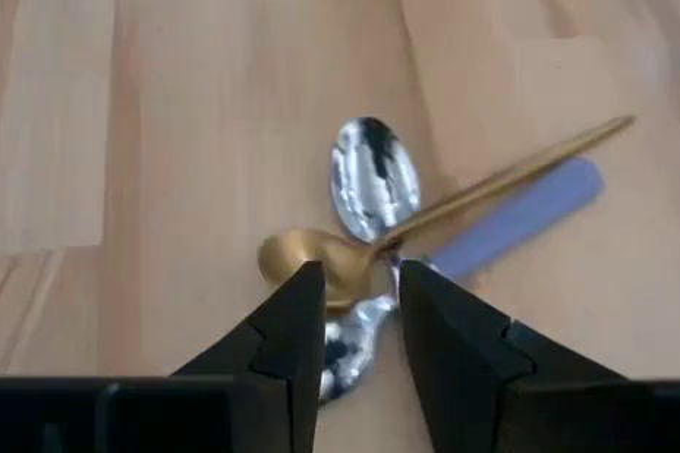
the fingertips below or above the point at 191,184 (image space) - below
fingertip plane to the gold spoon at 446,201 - 8cm
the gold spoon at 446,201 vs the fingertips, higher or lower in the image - higher
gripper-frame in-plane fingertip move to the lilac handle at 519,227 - right: 7cm and down: 2cm
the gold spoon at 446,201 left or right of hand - right
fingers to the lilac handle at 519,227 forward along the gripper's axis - 8cm
